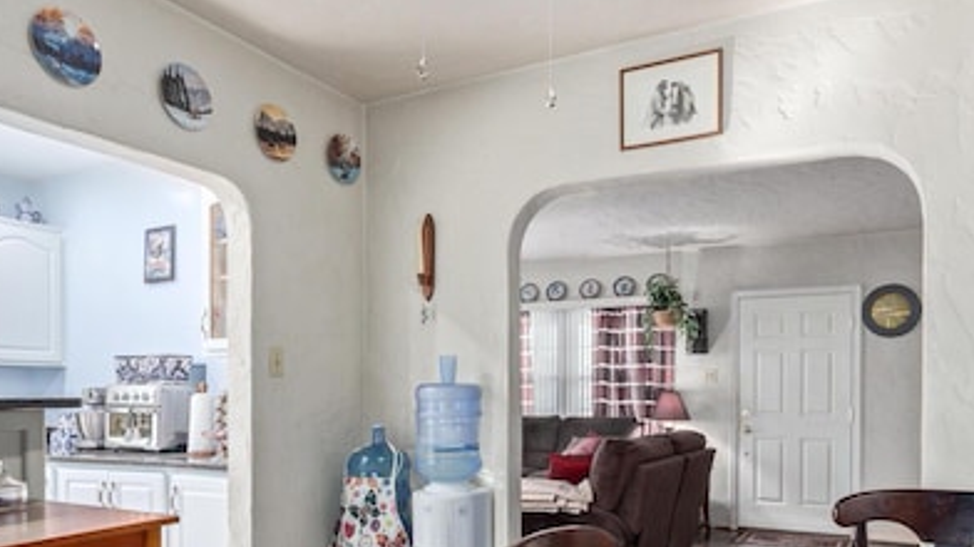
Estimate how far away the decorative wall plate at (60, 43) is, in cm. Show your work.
Opposite edges: (65, 11), (65, 85)
True size ~ 21.5 cm
Apparent size = 85 - 11 = 74 px
Focal length ~ 760 px
Distance = focal length * true size / apparent size = 760 * 21.5 / 74 = 220.8 cm
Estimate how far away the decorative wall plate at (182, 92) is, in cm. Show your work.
Opposite edges: (185, 64), (185, 130)
True size ~ 22.5 cm
Apparent size = 130 - 64 = 66 px
Distance = focal length * true size / apparent size = 760 * 22.5 / 66 = 259.1 cm
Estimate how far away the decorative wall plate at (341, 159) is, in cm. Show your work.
Opposite edges: (344, 134), (344, 185)
True size ~ 22.2 cm
Apparent size = 185 - 134 = 51 px
Distance = focal length * true size / apparent size = 760 * 22.2 / 51 = 330.8 cm
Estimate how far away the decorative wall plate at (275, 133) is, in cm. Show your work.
Opposite edges: (275, 105), (275, 161)
True size ~ 22.1 cm
Apparent size = 161 - 105 = 56 px
Distance = focal length * true size / apparent size = 760 * 22.1 / 56 = 299.9 cm
